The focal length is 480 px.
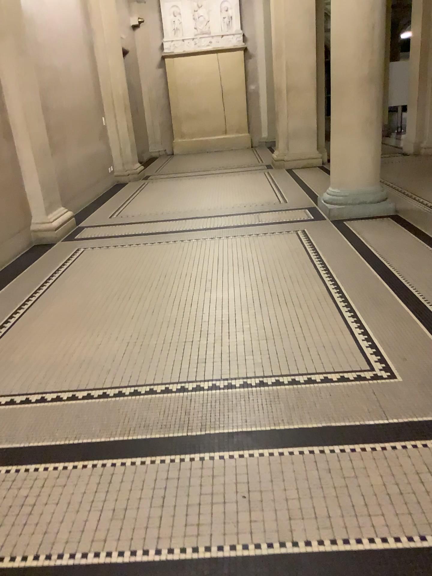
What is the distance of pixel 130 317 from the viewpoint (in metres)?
3.27

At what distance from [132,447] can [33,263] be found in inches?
125

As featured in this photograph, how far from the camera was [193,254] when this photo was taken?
4504 mm

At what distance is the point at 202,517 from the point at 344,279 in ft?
7.63

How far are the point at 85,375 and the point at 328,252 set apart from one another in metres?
2.47

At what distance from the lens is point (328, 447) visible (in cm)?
190

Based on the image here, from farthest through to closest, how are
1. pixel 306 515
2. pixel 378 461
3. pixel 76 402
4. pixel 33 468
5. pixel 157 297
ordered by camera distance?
pixel 157 297 > pixel 76 402 > pixel 33 468 > pixel 378 461 > pixel 306 515

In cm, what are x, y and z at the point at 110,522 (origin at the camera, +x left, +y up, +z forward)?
(36, -83, 165)

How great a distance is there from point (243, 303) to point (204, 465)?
1.56 metres

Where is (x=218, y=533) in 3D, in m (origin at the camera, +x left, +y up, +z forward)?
(-0.01, -0.83, 1.57)

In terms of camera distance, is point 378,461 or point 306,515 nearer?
point 306,515

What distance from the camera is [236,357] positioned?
8.65ft

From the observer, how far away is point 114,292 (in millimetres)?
3725

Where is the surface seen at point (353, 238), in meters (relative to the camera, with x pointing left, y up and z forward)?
(-1.31, 0.41, 4.53)

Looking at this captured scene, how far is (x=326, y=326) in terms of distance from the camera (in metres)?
2.88

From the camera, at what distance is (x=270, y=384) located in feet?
7.73

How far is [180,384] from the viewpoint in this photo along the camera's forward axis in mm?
2432

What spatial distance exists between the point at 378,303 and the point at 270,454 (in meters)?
1.56

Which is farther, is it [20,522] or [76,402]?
[76,402]

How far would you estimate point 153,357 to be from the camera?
272cm

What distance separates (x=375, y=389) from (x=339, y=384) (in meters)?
0.17

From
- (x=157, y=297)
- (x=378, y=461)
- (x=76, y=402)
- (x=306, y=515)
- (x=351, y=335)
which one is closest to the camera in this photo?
(x=306, y=515)

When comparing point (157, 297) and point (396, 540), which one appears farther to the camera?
point (157, 297)
